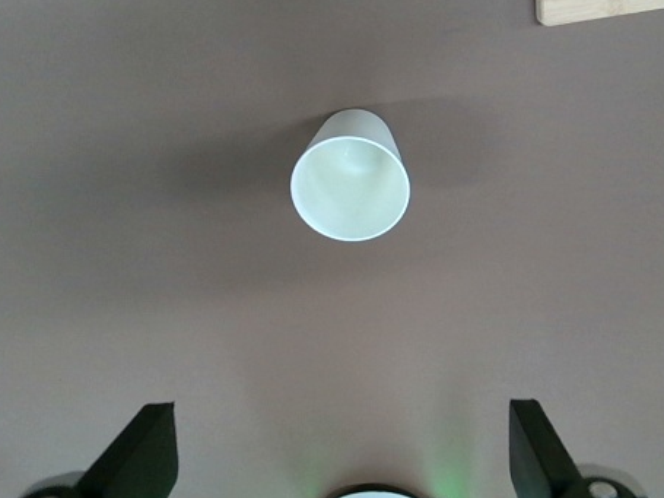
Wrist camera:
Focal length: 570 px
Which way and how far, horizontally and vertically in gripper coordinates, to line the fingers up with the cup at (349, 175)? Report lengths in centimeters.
left 1.0 cm, up 4.9 cm

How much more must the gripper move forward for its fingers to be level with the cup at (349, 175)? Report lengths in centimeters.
28.0 cm

